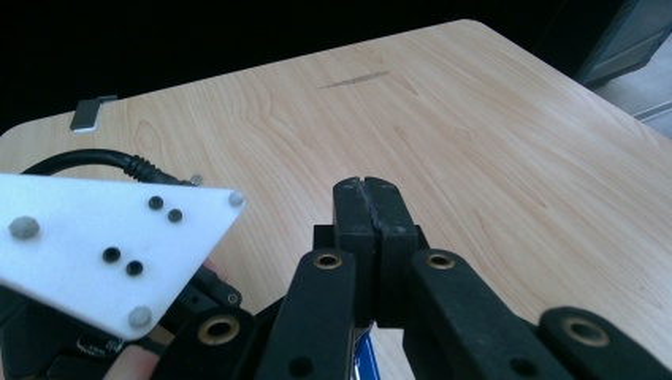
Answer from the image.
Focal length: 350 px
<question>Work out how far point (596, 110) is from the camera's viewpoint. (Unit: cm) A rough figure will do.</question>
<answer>about 38 cm</answer>
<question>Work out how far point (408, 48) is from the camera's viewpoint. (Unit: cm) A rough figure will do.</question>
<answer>about 45 cm</answer>
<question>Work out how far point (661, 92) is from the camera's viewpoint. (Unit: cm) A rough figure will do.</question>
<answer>about 148 cm</answer>
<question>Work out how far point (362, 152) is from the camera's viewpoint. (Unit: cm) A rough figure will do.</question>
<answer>about 32 cm</answer>
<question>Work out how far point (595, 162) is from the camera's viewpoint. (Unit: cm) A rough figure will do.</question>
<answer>about 33 cm</answer>
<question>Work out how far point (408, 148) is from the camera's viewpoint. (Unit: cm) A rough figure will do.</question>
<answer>about 33 cm</answer>
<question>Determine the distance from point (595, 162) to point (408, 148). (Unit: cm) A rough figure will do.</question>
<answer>about 18 cm</answer>
